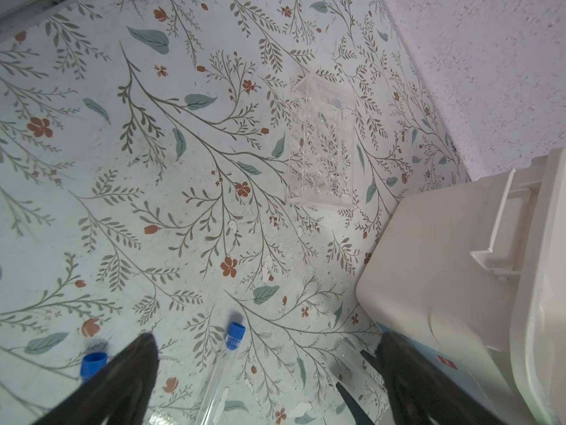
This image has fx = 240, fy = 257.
After a 180-degree roll of the camera about its lens axis, is the blue cap at (94, 360) pictured to the right or left of the blue lid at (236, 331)?
right
If I crop a thin strip at a time from the right side, which of the blue lid or the blue cap at (94, 360) stays in the picture longer?
the blue cap
